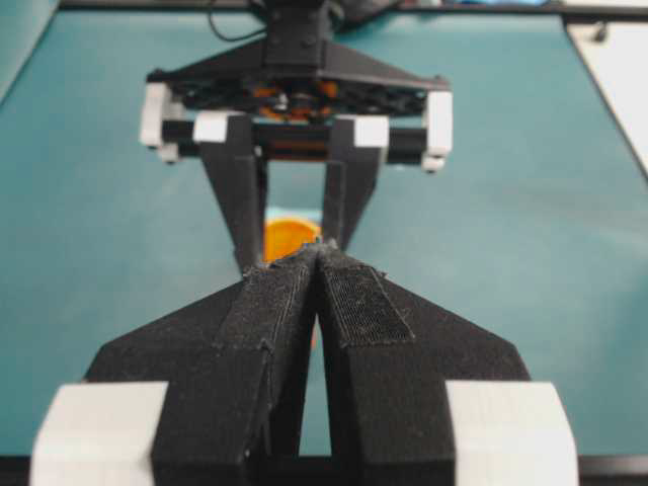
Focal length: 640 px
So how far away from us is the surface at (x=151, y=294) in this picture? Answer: 45.6cm.
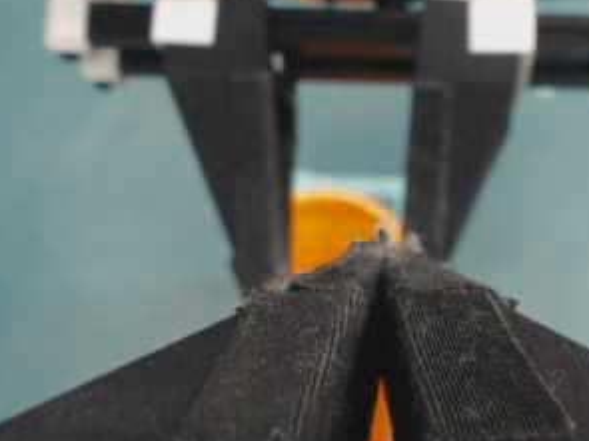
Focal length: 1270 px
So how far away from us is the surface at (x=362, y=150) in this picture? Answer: 54.8cm.
